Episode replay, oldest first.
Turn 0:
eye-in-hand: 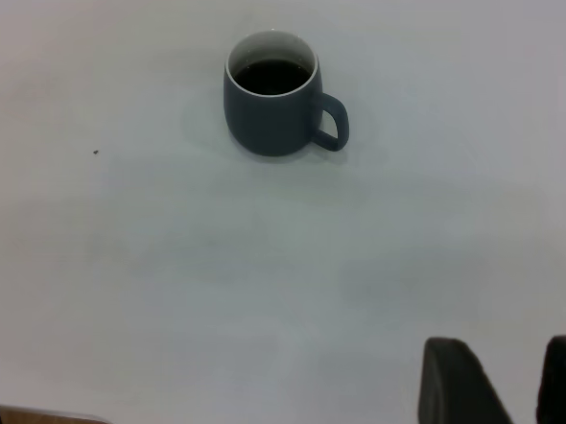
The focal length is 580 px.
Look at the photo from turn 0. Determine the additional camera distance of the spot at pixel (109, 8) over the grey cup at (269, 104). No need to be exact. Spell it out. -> Sixteen centimetres
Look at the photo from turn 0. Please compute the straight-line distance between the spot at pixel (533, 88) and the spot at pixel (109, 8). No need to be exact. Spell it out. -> Forty-seven centimetres
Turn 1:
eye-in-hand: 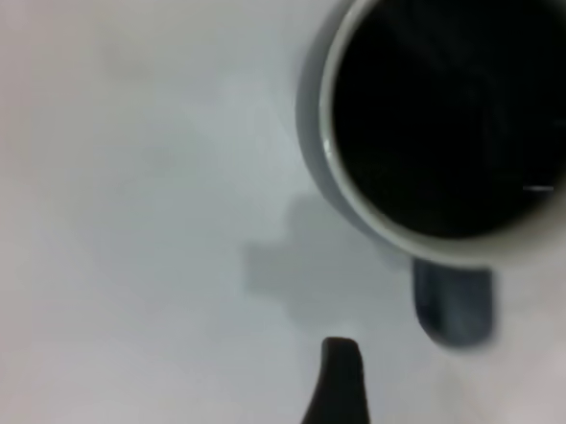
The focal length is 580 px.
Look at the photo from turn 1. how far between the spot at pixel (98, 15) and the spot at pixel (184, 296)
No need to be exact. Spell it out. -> Thirteen centimetres
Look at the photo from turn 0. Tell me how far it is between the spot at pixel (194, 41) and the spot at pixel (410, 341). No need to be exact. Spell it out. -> Thirty-nine centimetres
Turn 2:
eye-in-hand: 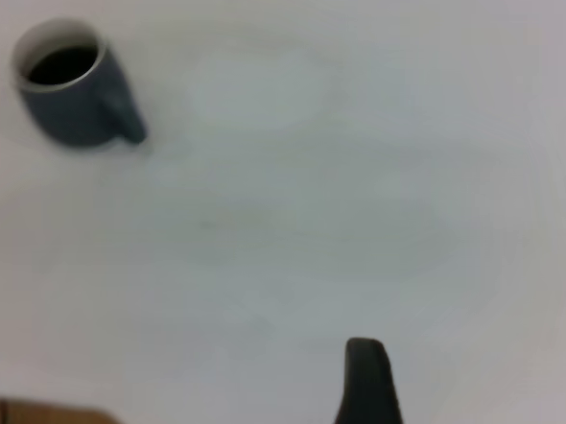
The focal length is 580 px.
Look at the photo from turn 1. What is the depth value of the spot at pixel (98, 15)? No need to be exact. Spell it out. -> Twenty-four centimetres
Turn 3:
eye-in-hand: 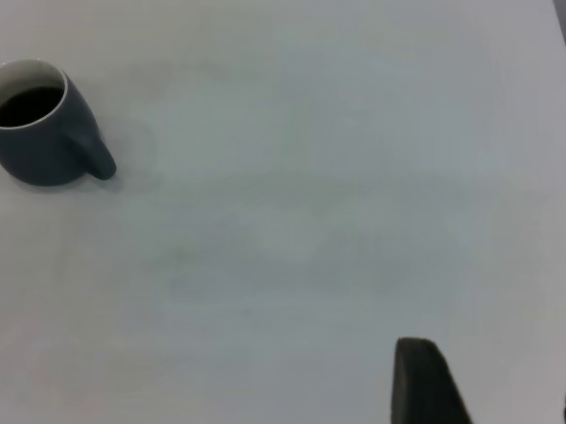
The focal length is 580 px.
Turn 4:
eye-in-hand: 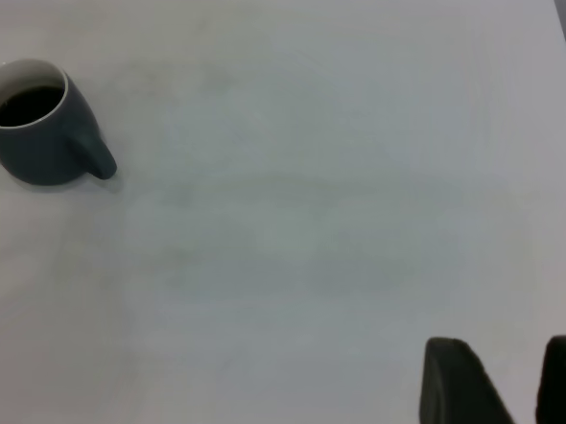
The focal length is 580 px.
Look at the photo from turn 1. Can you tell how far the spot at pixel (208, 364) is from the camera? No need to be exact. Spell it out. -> Twenty-seven centimetres
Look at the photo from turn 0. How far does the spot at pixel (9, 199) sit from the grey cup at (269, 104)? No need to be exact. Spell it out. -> Twenty-six centimetres
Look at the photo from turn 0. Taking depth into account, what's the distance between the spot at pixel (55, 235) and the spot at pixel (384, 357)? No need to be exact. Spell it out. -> Thirty-one centimetres
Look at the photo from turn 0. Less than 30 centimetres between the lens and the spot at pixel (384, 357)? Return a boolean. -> False
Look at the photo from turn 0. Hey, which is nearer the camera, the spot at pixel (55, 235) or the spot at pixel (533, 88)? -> The spot at pixel (55, 235)
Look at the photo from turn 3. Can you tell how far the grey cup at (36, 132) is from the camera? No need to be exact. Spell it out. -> Forty-nine centimetres
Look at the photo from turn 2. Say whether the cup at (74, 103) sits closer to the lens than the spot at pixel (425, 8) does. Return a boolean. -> True
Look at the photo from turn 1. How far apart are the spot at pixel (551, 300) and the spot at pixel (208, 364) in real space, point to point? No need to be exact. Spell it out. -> Sixteen centimetres
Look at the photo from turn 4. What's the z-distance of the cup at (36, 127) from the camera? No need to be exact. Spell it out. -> Forty-eight centimetres
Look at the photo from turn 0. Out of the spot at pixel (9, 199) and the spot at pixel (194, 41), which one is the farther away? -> The spot at pixel (194, 41)
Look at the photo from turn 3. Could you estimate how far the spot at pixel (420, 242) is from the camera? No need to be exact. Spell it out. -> Fifty-three centimetres
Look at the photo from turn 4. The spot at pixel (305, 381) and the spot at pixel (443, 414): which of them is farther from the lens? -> The spot at pixel (305, 381)
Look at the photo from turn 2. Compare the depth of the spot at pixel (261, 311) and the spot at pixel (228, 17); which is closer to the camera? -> The spot at pixel (261, 311)
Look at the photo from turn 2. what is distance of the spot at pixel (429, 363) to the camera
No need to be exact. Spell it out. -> Forty-seven centimetres
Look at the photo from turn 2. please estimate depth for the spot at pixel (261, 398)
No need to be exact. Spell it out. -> Forty-six centimetres
